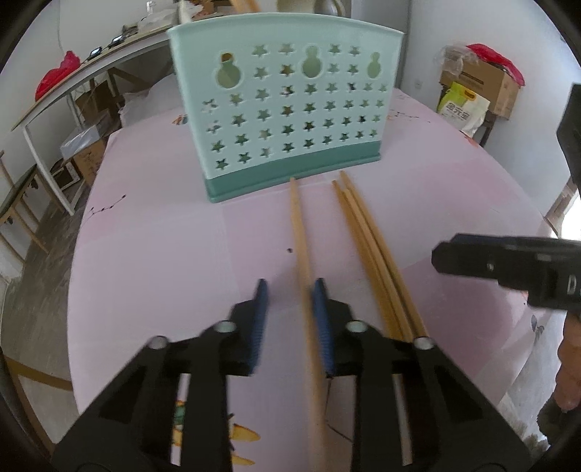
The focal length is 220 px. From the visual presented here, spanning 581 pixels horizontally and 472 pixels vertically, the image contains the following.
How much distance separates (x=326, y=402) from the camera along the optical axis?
9.1 centimetres

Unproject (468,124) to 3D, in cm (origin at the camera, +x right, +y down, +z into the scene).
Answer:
(94.4, -56.9, 81.1)

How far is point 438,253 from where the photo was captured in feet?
0.354

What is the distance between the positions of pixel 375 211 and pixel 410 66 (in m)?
2.149

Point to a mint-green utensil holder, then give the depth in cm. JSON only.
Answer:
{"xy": [290, 116], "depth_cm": 15.5}

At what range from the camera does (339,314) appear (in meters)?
0.090

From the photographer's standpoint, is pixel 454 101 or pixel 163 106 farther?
pixel 163 106

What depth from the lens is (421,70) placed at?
1.314m

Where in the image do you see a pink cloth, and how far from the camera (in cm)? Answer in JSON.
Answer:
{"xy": [164, 254], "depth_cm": 14.9}

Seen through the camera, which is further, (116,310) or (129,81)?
(129,81)

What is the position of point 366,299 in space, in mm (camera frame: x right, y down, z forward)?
(46, 42, 129)

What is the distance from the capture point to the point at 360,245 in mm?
154

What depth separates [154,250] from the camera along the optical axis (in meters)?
0.151

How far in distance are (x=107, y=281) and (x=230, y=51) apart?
189 mm

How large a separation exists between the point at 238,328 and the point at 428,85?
7.059 ft

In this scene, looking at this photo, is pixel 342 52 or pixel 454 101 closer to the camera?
pixel 342 52

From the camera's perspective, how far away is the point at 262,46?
105 mm

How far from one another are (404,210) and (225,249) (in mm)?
151

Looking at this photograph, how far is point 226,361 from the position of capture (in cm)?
6.4

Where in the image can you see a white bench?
(72, 87)
